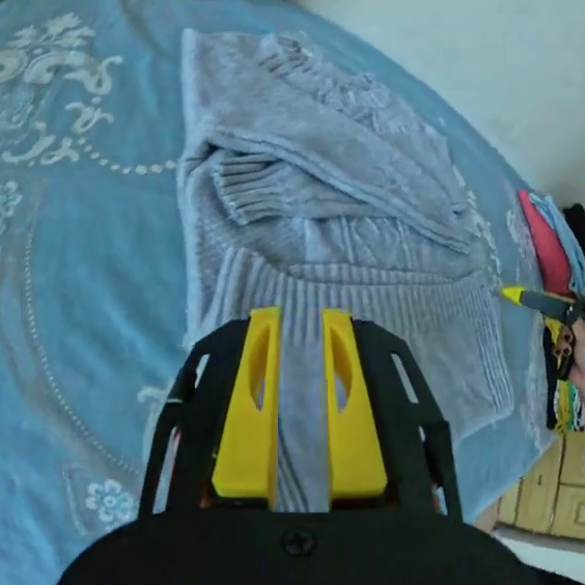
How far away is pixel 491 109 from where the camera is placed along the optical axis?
75.8cm

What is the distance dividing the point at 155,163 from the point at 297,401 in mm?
295

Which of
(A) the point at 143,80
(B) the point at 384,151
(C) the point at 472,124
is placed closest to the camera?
(A) the point at 143,80

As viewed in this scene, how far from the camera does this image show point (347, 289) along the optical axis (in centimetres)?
33.8

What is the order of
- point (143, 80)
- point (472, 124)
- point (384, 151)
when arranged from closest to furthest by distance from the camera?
point (143, 80), point (384, 151), point (472, 124)

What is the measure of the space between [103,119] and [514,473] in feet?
3.469

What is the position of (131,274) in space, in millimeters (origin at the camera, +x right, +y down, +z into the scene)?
(-149, -19, 247)

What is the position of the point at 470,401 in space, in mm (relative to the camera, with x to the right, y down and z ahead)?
(290, 172, 397)

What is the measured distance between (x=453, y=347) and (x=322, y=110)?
429 mm

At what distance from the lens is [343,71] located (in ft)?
1.595

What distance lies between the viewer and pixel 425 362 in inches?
15.26

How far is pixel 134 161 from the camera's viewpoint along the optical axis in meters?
0.270

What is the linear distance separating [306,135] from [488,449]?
26.00 inches

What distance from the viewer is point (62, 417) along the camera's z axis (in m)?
0.186

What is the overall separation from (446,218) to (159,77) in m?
0.513

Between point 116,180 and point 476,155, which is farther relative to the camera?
point 476,155

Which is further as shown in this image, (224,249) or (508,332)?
(508,332)

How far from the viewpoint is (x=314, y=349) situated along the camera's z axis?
0.308 meters

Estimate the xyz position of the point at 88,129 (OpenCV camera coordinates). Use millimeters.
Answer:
(-226, -188, 252)

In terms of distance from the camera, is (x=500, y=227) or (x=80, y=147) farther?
(x=500, y=227)

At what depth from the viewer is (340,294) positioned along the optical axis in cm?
33.3

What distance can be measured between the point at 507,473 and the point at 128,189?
905mm

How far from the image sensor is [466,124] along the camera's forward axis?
789 millimetres
